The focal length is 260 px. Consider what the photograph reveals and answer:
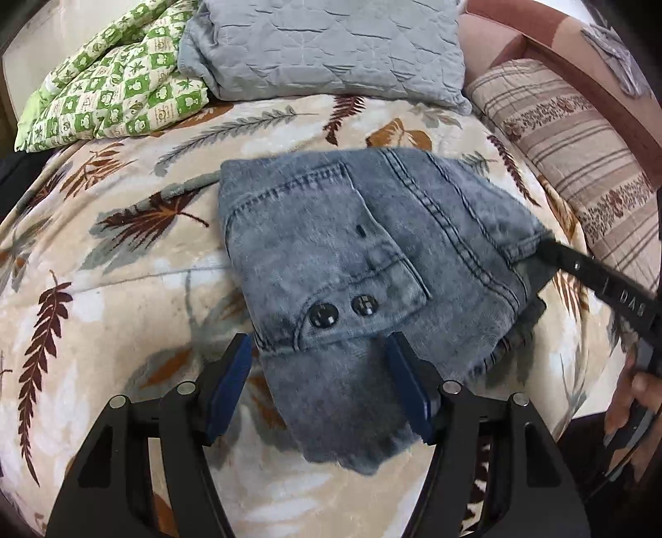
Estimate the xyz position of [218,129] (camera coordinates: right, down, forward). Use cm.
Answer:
(-14.6, -20.7, 31.2)

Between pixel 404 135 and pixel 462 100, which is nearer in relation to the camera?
pixel 404 135

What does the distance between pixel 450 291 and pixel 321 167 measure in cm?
12.3

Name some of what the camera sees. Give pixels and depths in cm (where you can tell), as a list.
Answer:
- grey pillow [331,46]
- soft blanket [124,265]: 18.0 cm
- green checked quilt [112,83]
- pants [352,257]: 14.8 cm
- striped pillow [571,145]

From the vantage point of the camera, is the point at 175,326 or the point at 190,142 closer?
the point at 175,326

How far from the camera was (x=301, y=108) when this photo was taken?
1.183 ft

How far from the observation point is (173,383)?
0.138 meters

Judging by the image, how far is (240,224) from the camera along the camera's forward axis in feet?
0.520

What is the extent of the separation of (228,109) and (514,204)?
1.427 feet

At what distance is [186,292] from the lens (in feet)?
0.574

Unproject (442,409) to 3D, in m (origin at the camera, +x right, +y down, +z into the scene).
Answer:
(0.039, 0.044, 0.065)

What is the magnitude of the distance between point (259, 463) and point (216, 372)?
0.087 metres

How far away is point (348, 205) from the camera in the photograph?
16.6cm

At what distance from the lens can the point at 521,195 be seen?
30.4 cm

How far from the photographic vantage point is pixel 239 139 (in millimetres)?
297

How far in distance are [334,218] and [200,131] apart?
0.297m

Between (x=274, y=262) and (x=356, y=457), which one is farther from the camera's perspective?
(x=274, y=262)

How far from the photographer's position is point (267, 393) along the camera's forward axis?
0.471 feet
